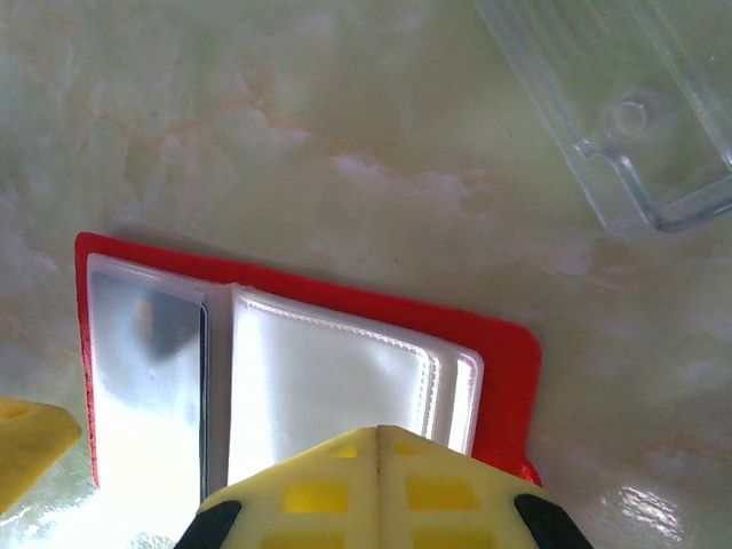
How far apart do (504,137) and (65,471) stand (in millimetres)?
235

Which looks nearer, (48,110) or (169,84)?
(169,84)

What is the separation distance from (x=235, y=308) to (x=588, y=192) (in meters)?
0.094

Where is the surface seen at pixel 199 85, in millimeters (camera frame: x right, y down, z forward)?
(-50, -56, 130)

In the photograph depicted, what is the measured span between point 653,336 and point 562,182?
3.5cm

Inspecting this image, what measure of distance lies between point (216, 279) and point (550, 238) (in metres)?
0.093

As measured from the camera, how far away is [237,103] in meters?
0.125

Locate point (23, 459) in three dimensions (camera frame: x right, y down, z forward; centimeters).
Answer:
(-10.6, 5.7, 13.5)

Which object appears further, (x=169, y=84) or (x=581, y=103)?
(x=169, y=84)

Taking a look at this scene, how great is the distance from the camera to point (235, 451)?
0.136 metres

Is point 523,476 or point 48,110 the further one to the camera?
point 48,110

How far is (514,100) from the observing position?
0.091 meters

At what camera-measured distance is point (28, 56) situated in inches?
6.62

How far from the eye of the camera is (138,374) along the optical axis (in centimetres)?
14.7

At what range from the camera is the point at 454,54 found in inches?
3.75

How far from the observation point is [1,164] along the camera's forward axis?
18.9cm

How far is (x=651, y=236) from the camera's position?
83 mm

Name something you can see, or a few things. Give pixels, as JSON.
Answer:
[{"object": "clear plastic tray", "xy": [629, 103]}]
